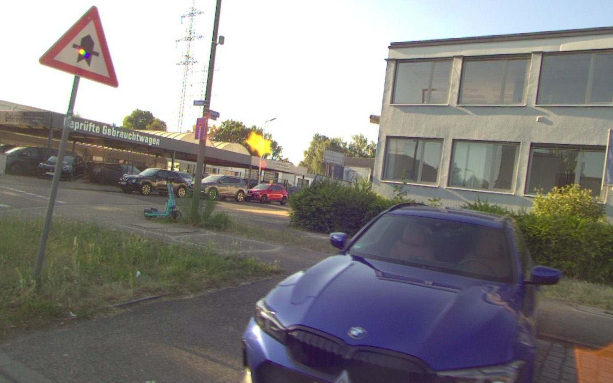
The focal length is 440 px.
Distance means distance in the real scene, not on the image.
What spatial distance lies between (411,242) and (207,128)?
912 cm

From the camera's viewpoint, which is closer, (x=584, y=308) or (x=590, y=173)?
(x=584, y=308)

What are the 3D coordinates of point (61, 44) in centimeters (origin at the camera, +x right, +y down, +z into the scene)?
(-247, -143, 463)

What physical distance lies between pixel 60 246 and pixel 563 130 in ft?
50.4

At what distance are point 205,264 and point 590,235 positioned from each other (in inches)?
345

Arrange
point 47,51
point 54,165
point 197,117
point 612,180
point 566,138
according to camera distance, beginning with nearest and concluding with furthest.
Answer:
point 47,51, point 197,117, point 612,180, point 566,138, point 54,165

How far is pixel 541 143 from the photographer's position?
15.5 m

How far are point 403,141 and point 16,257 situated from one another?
15.2 m

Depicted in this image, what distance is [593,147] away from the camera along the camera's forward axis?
48.1 feet

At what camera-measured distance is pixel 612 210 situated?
14.1m

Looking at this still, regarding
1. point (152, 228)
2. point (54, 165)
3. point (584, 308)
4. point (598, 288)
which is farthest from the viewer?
point (54, 165)

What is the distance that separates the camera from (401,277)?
3930 millimetres

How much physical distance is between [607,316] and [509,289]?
15.7 feet

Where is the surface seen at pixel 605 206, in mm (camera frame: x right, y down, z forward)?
(9869, 482, 14247)

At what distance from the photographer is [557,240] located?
10430mm

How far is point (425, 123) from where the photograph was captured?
1783 cm

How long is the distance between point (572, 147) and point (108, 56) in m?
15.1

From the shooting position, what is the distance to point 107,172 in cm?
3087

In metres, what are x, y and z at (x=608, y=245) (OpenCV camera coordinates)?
(6.89, 1.19, 9.81)

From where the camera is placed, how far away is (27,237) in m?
7.57

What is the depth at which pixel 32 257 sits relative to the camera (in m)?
6.18

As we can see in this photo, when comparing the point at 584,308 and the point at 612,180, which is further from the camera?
the point at 612,180
